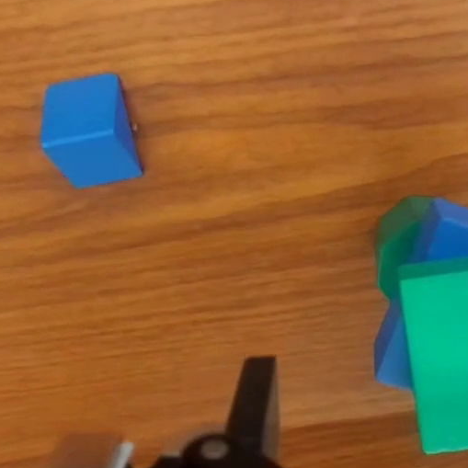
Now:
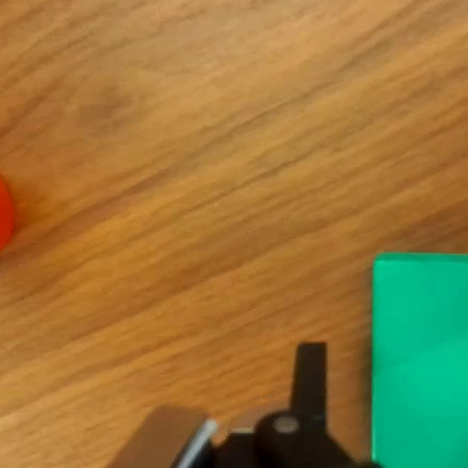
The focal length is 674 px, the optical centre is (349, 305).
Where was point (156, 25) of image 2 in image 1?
out of view
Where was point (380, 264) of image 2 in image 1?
moved
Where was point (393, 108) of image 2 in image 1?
[1, 261]
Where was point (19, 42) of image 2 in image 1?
out of view
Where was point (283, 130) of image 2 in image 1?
out of view
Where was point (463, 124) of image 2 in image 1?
[42, 282]
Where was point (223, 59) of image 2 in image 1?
out of view
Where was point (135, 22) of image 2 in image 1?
out of view
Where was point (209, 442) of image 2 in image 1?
on the gripper
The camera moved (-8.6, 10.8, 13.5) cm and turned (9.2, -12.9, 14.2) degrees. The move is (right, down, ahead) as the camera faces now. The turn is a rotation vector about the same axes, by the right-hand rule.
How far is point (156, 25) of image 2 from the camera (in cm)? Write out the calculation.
Same point in image 1: out of view, so can't triangulate
Depth ≈ 17.9 cm
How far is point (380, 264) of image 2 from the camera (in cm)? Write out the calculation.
Same point in image 1: it moved, so can't triangulate
Depth ≈ 16.5 cm
